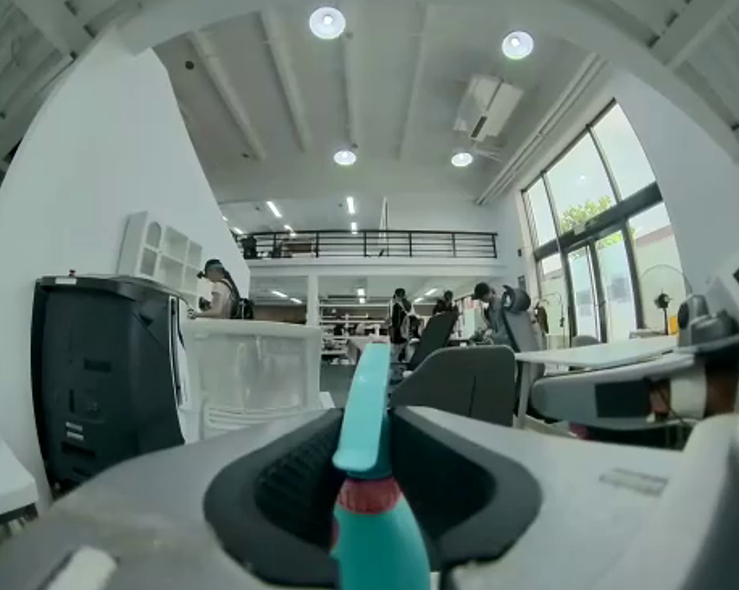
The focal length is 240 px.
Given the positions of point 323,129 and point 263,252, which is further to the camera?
point 263,252

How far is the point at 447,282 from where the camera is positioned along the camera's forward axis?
20.006 ft

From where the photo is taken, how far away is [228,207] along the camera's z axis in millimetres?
6491

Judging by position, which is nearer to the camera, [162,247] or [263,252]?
[162,247]

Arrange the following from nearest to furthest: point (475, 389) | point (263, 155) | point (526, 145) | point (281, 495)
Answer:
1. point (281, 495)
2. point (475, 389)
3. point (526, 145)
4. point (263, 155)

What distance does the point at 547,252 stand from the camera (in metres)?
4.491

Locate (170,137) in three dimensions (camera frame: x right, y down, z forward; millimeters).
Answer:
(-2244, -1770, 1949)

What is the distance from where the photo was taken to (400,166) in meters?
5.895

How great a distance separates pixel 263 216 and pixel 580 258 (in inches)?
323.15

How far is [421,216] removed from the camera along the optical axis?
595.9cm

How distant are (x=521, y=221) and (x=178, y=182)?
643.2 centimetres

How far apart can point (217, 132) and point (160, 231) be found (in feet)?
14.975

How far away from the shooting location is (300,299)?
666.3 centimetres

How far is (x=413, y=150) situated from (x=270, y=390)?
627.4cm

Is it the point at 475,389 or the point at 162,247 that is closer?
the point at 475,389

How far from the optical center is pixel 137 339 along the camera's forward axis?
2.311 ft

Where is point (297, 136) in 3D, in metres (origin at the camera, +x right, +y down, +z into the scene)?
(-1.757, -3.944, 5.197)

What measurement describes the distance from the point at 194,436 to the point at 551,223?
606.8 cm

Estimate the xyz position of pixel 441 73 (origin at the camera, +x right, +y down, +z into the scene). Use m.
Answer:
(1.384, -4.096, 3.454)

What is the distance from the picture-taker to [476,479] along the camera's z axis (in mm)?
64

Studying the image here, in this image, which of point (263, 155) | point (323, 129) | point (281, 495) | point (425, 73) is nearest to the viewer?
point (281, 495)

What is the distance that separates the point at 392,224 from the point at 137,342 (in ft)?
18.947

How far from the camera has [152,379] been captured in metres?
0.757
